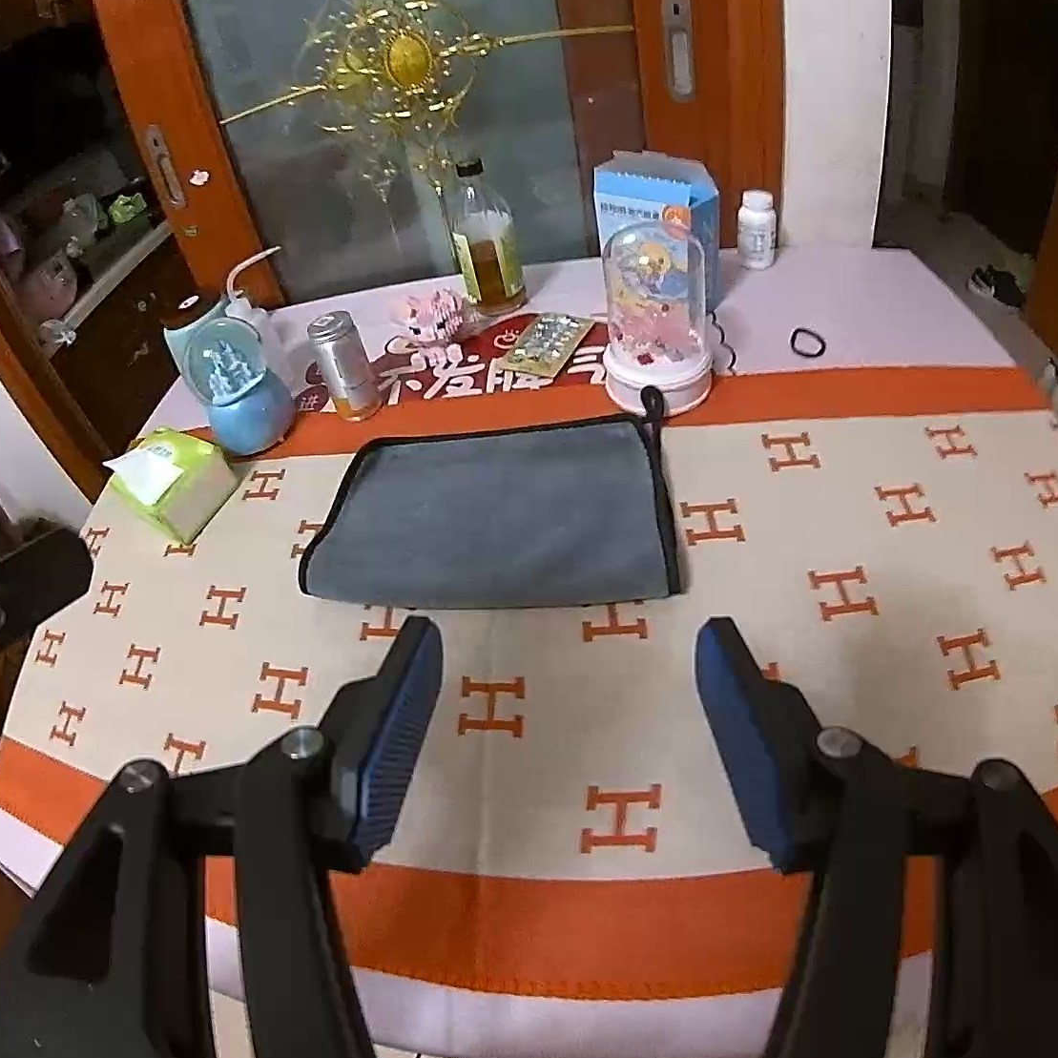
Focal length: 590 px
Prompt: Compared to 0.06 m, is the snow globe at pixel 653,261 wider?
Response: Yes.

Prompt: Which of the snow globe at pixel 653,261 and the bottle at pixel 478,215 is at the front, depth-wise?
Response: The snow globe.

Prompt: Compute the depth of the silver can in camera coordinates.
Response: 0.552 m.

